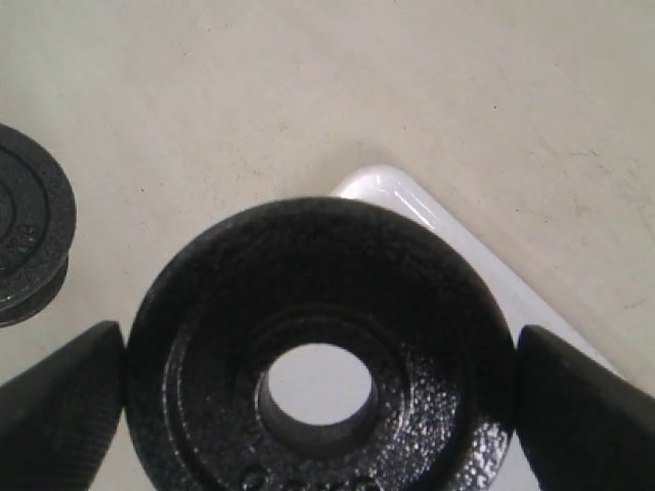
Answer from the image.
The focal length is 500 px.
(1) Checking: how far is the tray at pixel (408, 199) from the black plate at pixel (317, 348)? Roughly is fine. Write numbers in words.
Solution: Twenty-three centimetres
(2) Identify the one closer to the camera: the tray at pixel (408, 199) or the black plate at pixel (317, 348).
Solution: The black plate
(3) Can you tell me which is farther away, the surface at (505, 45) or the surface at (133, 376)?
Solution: The surface at (505, 45)
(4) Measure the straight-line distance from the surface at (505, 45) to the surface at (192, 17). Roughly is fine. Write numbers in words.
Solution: Twenty-eight centimetres
